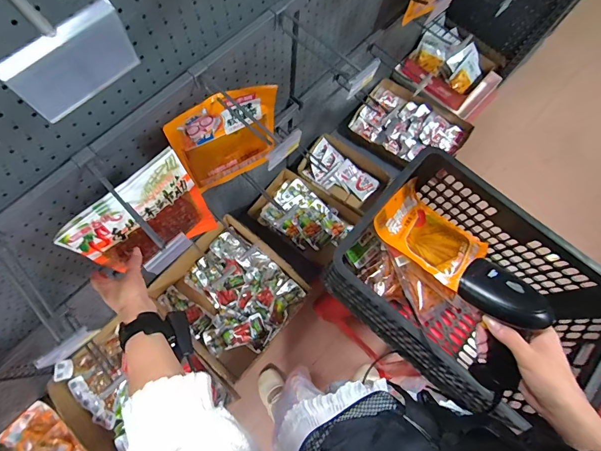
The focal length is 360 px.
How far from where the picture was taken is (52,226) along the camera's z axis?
1.859 ft

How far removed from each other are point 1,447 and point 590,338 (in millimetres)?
1426

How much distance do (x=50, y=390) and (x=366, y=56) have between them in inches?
48.73

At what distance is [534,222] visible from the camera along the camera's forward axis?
732 mm

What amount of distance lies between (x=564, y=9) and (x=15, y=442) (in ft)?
6.946

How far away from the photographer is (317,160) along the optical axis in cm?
129.0

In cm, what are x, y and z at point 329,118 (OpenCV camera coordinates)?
(10.3, -38.8, 131.5)

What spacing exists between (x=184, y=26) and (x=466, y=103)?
132.0 cm

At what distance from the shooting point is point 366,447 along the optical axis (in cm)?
42.4

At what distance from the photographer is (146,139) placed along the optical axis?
1.958 feet

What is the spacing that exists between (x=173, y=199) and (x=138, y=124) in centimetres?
13.0

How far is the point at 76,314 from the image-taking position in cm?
73.8

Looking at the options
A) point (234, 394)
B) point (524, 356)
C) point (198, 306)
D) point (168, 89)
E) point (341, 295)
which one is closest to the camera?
point (524, 356)

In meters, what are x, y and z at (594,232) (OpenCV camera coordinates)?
(1.313, 0.029, 1.679)

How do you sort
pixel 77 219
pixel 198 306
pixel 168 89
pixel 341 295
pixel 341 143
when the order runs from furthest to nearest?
pixel 341 143
pixel 198 306
pixel 341 295
pixel 168 89
pixel 77 219

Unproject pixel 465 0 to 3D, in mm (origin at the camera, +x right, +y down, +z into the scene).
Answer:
(633, -867, 1406)

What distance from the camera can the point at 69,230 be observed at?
1.548ft

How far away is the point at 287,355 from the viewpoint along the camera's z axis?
4.189 ft

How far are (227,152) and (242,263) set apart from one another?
0.529m

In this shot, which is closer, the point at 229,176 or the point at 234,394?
the point at 229,176

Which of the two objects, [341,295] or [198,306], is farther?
[198,306]

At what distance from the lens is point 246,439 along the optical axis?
12.70 inches

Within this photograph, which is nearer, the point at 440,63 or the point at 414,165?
the point at 414,165
